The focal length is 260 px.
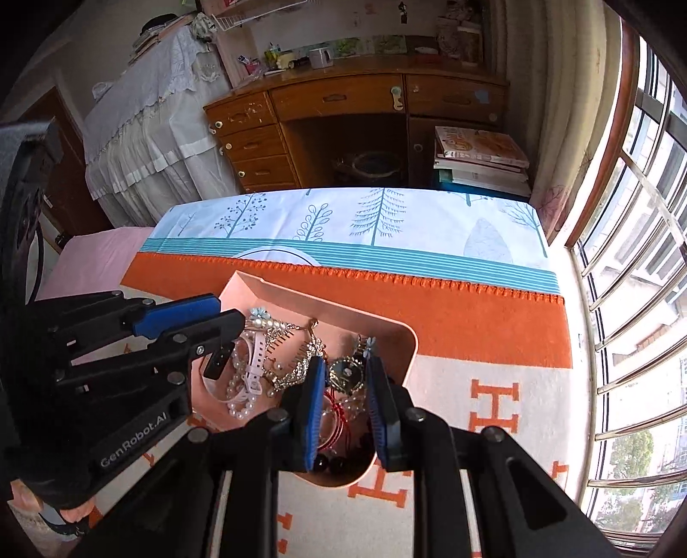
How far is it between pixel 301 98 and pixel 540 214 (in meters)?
0.846

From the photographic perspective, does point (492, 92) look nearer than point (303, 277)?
No

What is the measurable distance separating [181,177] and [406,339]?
1.390 meters

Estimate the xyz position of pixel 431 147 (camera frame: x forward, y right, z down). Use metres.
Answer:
(0.779, 0.306, -0.521)

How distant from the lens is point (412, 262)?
0.867 feet

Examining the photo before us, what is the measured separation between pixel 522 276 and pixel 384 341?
16.7cm

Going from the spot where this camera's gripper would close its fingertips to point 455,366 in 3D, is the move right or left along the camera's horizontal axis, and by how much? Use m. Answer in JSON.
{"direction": "right", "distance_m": 0.092}

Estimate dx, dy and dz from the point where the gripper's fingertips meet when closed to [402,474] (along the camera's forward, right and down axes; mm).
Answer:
(35, 43, 101)

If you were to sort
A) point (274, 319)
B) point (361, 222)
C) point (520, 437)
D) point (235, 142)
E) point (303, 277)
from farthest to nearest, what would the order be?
1. point (235, 142)
2. point (361, 222)
3. point (303, 277)
4. point (274, 319)
5. point (520, 437)

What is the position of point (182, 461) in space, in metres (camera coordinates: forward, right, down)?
(0.053, -0.046, 0.047)

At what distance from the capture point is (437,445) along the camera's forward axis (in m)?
0.062

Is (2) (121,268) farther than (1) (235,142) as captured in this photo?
No

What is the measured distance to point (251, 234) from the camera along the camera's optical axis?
33.5 centimetres

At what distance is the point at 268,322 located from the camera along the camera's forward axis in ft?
0.814

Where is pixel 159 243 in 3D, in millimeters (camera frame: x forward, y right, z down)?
(385, -337, -95)

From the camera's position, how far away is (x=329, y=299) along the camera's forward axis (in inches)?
10.11

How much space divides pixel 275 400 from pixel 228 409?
5.0 centimetres

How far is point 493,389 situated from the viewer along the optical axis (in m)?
0.183

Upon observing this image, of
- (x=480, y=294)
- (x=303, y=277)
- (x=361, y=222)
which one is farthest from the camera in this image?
(x=361, y=222)

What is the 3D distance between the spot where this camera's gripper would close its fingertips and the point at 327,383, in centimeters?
7.9

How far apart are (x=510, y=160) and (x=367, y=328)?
61.8 cm

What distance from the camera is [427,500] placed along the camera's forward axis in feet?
0.144

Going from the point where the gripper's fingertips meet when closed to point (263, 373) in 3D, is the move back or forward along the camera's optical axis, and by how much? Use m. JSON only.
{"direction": "forward", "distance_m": 0.085}

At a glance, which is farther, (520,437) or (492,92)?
(492,92)

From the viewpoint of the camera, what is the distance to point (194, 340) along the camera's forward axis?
0.110m

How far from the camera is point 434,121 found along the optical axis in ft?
2.283

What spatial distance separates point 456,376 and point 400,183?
1060 mm
